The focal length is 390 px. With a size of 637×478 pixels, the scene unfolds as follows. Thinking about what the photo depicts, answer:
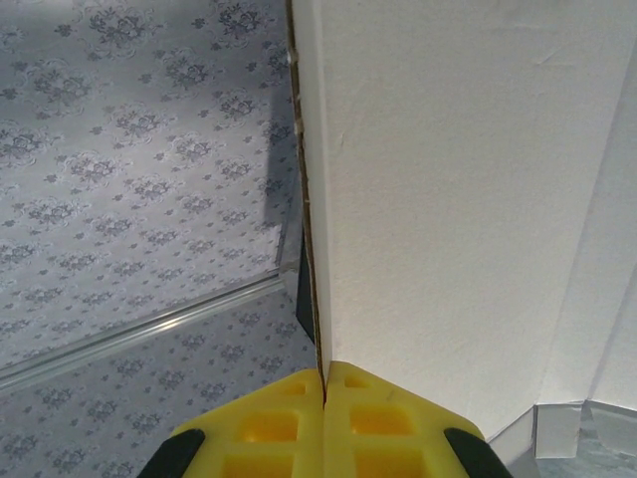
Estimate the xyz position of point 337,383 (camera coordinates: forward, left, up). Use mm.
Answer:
(81, -4, -30)

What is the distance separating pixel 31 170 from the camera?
45.5 centimetres

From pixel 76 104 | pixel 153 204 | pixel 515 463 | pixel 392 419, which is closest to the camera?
pixel 392 419

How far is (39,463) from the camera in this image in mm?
667

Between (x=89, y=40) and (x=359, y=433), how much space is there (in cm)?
45.6

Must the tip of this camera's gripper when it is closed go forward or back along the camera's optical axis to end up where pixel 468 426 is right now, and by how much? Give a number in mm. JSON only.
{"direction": "back", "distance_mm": 29}

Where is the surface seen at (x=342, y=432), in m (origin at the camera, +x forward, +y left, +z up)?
(0.063, -0.004, -0.032)

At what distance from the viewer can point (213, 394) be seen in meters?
0.778

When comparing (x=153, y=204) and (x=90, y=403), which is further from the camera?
(x=90, y=403)

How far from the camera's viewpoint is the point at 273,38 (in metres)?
0.477

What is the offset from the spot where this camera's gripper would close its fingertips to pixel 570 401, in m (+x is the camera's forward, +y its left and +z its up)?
(0.104, -0.128, -0.048)

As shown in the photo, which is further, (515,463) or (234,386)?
(234,386)

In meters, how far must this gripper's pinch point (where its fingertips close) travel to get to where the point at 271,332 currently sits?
0.811

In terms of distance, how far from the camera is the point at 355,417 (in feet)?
0.233

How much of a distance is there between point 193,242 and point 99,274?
162 mm

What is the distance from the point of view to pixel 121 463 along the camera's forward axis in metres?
0.684

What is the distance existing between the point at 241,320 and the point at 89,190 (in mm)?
464

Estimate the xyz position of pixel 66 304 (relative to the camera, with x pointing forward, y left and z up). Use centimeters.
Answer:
(66.4, 43.7, -11.2)

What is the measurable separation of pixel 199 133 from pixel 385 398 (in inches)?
20.63

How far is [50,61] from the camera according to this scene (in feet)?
1.246

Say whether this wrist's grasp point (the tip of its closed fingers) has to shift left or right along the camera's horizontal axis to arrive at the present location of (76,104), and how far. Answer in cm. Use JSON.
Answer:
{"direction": "left", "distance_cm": 26.9}

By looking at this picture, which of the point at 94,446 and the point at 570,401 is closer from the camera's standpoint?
the point at 570,401

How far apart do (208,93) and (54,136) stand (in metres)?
0.183

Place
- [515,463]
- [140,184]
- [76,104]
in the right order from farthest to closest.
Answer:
[140,184]
[76,104]
[515,463]

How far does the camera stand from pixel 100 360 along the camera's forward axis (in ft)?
2.562

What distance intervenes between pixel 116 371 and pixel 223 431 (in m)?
0.845

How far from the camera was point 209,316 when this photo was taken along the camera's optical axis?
0.878 metres
